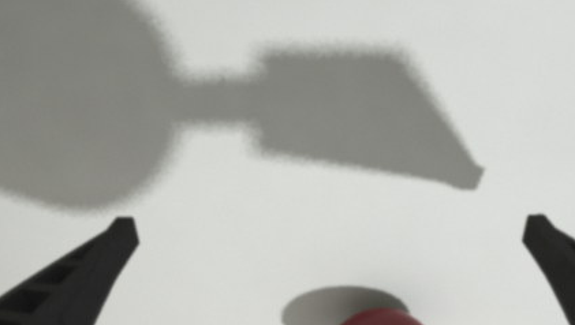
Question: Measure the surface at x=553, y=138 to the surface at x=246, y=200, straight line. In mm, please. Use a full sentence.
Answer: A string stretched from the surface at x=553, y=138 to the surface at x=246, y=200 would measure 86 mm.

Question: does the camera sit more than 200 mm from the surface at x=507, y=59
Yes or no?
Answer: No.

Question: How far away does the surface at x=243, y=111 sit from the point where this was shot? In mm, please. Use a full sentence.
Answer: From the viewpoint of this photo, the surface at x=243, y=111 is 108 mm away.

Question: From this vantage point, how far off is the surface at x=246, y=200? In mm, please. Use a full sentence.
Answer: Seen from the camera, the surface at x=246, y=200 lies at a depth of 125 mm.

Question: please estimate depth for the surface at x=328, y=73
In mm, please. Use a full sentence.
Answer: From the lens, the surface at x=328, y=73 is about 100 mm away.

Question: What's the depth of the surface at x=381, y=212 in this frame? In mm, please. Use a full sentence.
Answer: The surface at x=381, y=212 lies at roughly 122 mm from the camera.

